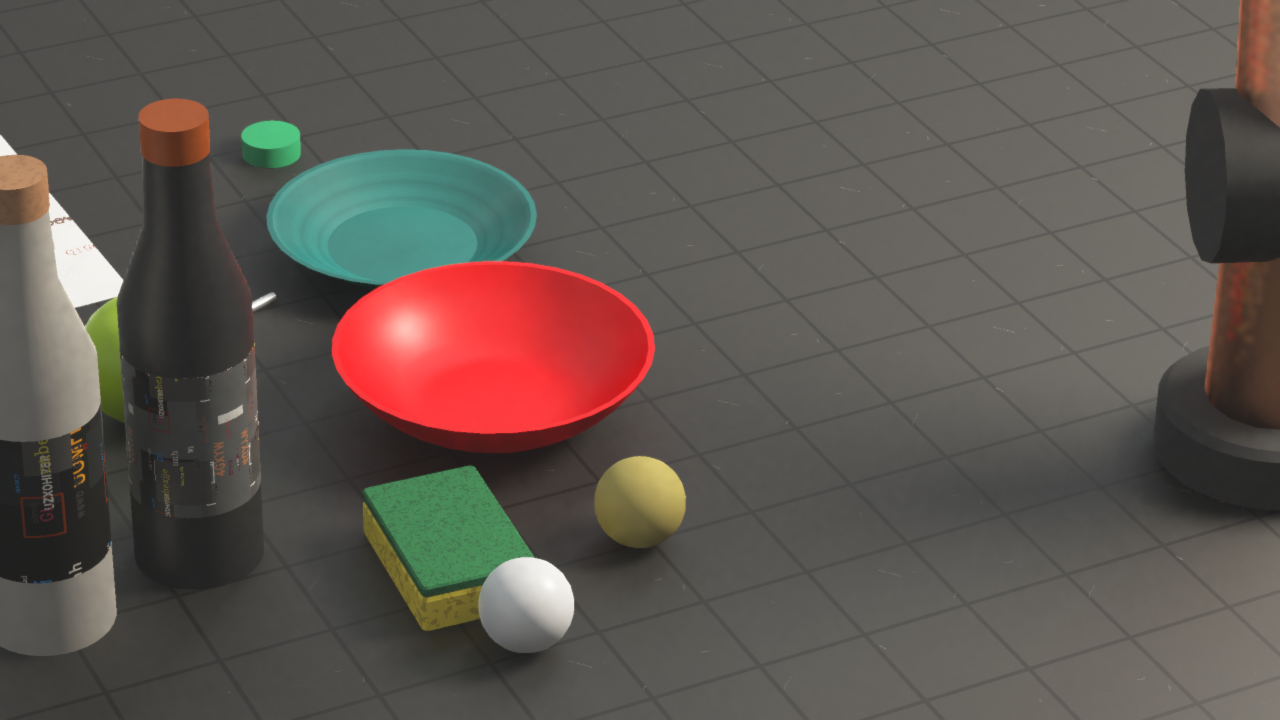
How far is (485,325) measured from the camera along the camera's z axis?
184.8 cm

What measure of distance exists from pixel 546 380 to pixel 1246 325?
1.145 feet

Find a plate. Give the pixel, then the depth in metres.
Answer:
[399, 215], 1.957 metres

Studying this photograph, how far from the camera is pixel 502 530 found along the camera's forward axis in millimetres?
1673

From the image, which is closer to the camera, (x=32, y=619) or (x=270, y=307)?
(x=32, y=619)

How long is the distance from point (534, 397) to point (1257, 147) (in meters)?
0.38

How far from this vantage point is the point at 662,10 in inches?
85.58

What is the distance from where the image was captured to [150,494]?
1653mm

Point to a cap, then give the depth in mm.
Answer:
[271,144], 2003 mm

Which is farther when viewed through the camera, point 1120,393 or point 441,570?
point 1120,393

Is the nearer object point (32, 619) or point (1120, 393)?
point (32, 619)

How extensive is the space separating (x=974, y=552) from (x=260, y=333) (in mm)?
396

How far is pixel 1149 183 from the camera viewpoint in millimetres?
2007

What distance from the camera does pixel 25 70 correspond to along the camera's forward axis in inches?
82.57

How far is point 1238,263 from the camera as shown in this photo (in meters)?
1.71

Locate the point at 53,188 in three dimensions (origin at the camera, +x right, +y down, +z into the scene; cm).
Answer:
(-31.9, -9.3, 198.3)

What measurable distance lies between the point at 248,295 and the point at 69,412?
10.3 centimetres

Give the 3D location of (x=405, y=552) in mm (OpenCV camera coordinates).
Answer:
(-106, 87, 1658)

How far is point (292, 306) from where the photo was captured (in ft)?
6.18
